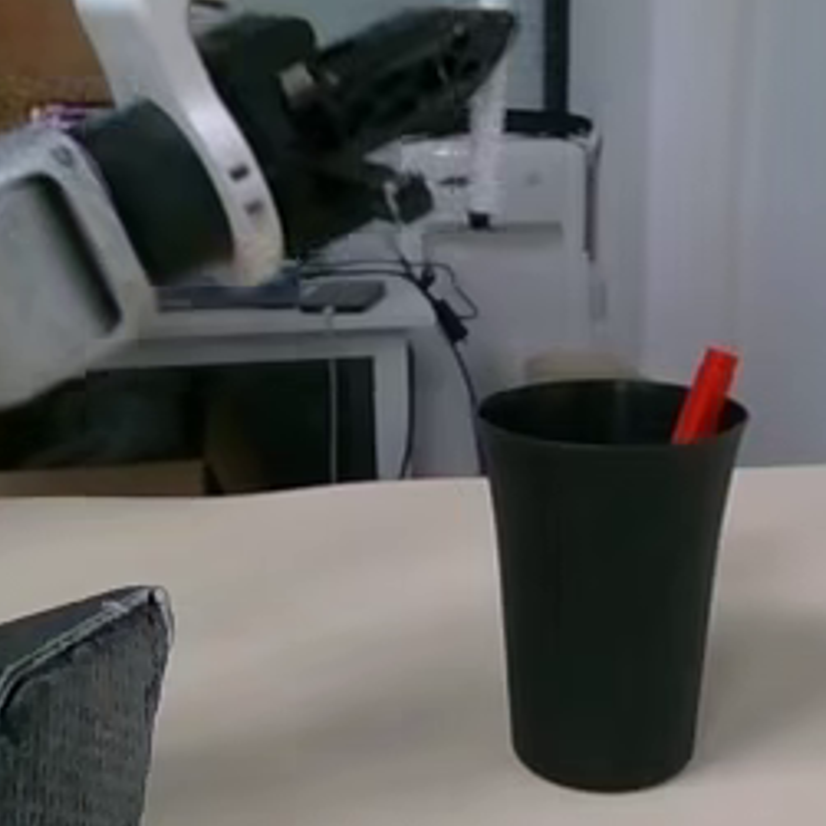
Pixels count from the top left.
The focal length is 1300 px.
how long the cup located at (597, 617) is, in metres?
0.131 m.
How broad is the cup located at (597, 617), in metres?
0.063 m.
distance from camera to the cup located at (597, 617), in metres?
0.374 m.
